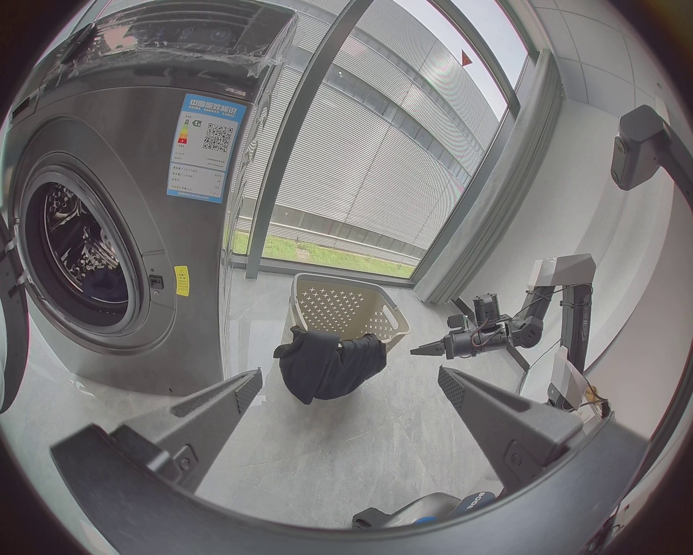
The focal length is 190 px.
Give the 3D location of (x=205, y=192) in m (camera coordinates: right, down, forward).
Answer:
(-0.156, -0.094, 0.166)

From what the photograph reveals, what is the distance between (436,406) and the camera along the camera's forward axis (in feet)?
2.469

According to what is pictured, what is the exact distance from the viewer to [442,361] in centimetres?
106.0

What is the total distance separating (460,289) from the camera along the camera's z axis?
1801 mm

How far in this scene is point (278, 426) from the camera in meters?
0.469

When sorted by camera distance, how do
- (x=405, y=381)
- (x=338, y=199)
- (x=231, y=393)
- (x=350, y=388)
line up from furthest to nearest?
(x=338, y=199)
(x=405, y=381)
(x=350, y=388)
(x=231, y=393)

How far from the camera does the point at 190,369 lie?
329 mm

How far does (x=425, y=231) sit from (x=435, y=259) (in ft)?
0.855

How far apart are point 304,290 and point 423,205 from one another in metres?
1.156

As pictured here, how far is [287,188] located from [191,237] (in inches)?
31.67

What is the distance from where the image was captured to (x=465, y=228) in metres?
1.297

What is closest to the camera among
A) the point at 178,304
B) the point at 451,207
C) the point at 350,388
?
the point at 178,304

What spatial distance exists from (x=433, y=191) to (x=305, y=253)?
3.422 ft

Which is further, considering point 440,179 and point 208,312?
point 440,179

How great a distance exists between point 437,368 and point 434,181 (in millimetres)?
1266

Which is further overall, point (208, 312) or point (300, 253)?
point (300, 253)

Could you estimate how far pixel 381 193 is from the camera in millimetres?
1104

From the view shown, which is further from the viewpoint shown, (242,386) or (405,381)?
(405,381)

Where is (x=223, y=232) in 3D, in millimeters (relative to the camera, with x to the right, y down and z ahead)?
(-155, -56, 208)

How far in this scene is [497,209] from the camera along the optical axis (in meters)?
1.207

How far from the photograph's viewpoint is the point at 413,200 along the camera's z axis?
123.8cm

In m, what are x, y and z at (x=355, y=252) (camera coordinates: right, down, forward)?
(0.064, -0.181, 1.352)

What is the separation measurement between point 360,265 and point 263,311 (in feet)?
2.754
